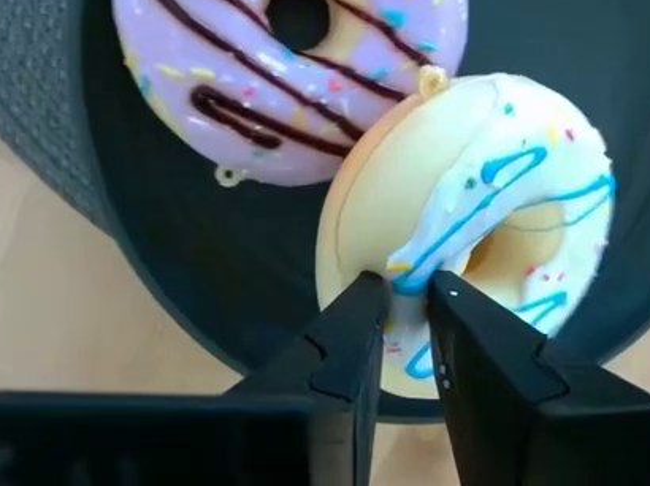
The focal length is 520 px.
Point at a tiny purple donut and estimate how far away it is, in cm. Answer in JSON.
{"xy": [270, 106], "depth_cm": 11.7}
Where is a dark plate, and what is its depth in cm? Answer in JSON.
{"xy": [622, 3], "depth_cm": 16.9}
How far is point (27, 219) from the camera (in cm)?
14.3
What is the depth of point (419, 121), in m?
0.102
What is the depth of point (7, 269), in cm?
14.4
